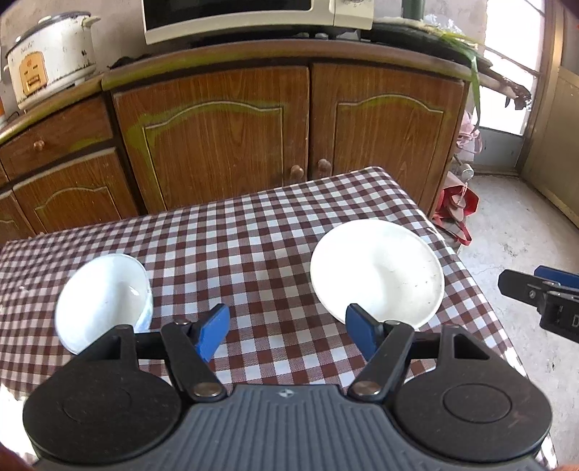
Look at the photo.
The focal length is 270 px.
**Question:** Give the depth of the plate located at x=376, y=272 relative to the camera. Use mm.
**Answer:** It's roughly 331 mm from the lens.

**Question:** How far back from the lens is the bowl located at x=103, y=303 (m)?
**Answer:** I'd say 0.275 m.

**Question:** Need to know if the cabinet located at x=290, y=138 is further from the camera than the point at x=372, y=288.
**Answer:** Yes.

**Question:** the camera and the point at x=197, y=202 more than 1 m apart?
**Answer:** No.

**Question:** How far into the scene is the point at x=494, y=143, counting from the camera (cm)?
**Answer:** Looks like 131.4 cm.

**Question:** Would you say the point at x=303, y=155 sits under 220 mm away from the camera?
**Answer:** No.

